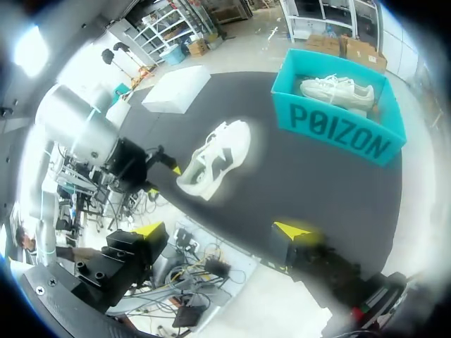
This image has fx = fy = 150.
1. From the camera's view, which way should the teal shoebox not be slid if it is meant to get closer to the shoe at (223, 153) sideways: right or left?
Right.
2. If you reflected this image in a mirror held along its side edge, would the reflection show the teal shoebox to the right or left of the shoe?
Left.
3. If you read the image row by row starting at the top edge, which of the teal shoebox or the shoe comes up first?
The teal shoebox.
